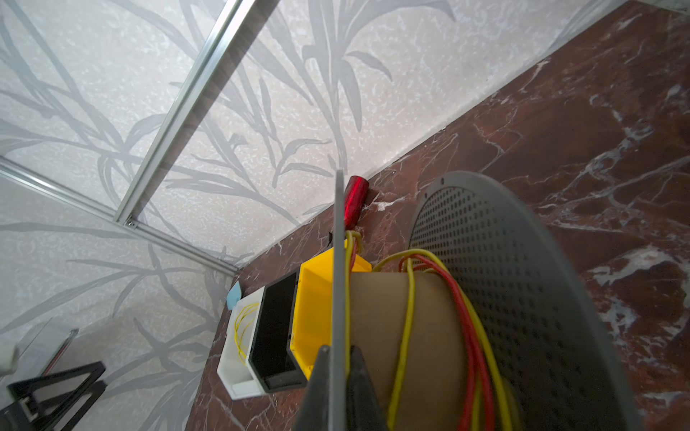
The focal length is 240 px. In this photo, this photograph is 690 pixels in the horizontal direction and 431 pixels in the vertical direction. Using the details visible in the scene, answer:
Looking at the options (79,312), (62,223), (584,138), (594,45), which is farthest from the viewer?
(62,223)

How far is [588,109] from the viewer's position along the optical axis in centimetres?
31.1

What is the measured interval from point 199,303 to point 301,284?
0.62 m

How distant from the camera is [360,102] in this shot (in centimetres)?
50.4

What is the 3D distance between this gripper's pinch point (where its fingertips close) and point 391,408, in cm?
3.6

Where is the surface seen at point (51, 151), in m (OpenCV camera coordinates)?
(-0.717, -0.158, 0.611)

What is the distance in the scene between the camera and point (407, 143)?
1.840 feet

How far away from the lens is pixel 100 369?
1.079 ft

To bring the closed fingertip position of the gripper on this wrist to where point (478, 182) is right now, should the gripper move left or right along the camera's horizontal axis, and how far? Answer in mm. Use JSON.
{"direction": "right", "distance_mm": 77}

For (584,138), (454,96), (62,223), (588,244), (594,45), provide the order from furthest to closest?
(62,223) > (454,96) > (594,45) > (584,138) > (588,244)

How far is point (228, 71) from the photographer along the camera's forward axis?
0.47 metres

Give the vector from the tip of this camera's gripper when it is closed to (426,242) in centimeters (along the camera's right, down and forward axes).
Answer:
(6.6, -3.3, 8.2)

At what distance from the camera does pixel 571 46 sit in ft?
1.22

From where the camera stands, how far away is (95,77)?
19.13 inches

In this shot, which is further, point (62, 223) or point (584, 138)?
point (62, 223)

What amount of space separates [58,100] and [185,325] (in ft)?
2.10

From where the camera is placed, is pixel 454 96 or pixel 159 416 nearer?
pixel 454 96

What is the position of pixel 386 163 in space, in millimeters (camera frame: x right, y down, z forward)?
(116, -117, 564)

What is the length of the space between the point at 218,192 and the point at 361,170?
0.41 metres

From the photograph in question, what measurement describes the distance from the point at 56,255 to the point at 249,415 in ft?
2.15

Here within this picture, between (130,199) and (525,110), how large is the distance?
92.3 cm

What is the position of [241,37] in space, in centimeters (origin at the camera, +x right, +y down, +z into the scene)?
(-16.8, -29.9, 43.1)

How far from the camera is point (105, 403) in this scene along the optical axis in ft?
1.98

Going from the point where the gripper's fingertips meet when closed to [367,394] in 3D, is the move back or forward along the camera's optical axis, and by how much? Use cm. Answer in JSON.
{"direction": "back", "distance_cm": 2.6}

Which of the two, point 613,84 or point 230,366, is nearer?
point 613,84

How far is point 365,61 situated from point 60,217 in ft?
2.97

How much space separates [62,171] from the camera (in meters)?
0.66
